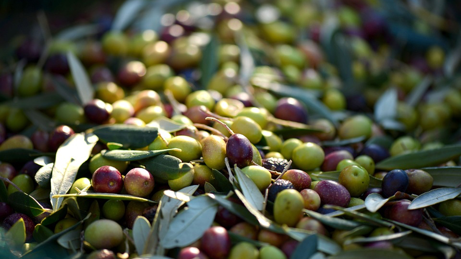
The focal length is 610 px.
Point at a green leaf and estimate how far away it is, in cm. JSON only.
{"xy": [104, 196], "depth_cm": 31.5}
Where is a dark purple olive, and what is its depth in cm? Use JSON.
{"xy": [239, 150], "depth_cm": 32.4}
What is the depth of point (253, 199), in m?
0.315
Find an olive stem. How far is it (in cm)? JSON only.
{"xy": [210, 129], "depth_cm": 35.8}
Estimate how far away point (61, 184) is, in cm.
33.0
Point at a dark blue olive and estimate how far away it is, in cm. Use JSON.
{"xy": [394, 182], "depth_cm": 32.7}
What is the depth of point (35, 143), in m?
0.378
